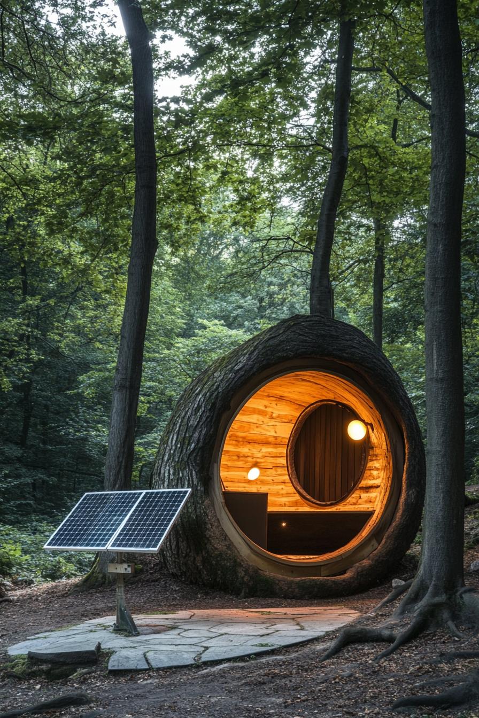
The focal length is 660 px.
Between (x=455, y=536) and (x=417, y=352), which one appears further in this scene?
(x=417, y=352)

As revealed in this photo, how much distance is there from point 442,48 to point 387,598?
441 centimetres

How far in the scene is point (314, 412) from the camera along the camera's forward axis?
37.3 feet

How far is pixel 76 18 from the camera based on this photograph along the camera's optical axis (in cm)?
911

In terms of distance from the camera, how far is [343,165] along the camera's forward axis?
32.1 ft

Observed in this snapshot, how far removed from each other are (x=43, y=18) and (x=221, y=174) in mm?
3545

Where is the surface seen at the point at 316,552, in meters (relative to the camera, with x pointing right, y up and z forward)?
(1.22, -3.07, 10.41)

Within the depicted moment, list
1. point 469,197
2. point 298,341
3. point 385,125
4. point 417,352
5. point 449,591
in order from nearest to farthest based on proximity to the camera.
1. point 449,591
2. point 298,341
3. point 469,197
4. point 385,125
5. point 417,352

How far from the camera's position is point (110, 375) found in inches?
696

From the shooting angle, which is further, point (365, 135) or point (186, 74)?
point (365, 135)

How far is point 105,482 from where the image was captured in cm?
790

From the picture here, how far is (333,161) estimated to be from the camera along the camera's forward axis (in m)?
9.80

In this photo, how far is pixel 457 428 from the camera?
482 cm

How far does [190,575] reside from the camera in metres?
7.10

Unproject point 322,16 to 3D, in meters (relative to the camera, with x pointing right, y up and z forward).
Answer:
(1.03, 4.28, 8.20)

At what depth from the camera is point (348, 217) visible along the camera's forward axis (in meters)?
13.0

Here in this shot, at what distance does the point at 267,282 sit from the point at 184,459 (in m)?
20.0

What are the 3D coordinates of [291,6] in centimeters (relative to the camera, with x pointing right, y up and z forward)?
(61, 416, 775)

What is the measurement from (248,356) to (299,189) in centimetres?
567

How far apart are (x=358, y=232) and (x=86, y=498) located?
1416 cm

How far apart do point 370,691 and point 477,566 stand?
3.82m

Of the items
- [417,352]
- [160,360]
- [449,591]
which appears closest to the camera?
[449,591]

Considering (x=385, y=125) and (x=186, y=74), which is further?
(x=385, y=125)
